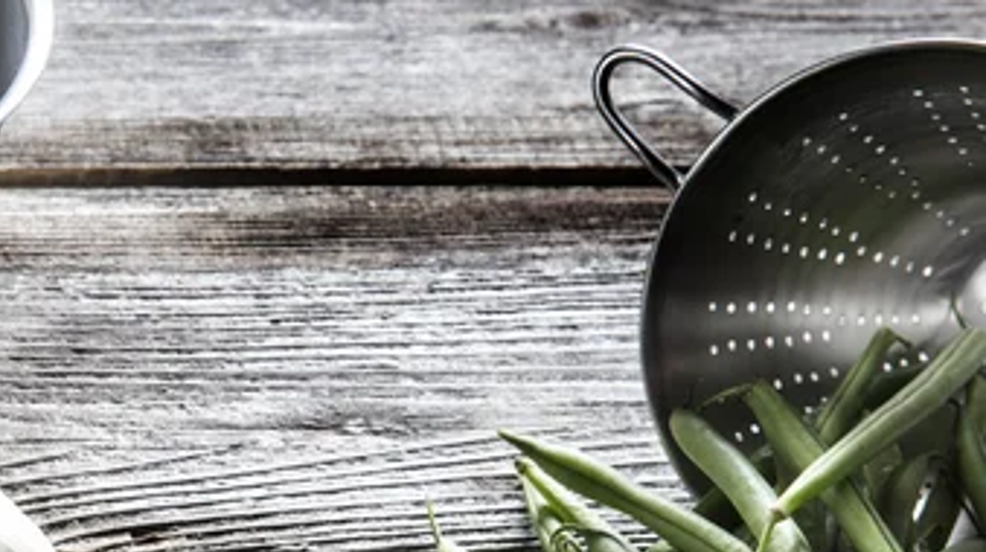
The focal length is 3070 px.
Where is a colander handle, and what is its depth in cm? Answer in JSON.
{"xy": [629, 129], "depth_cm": 61.0}
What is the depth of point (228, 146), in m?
0.716
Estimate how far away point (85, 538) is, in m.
0.617
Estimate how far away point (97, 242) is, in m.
0.686
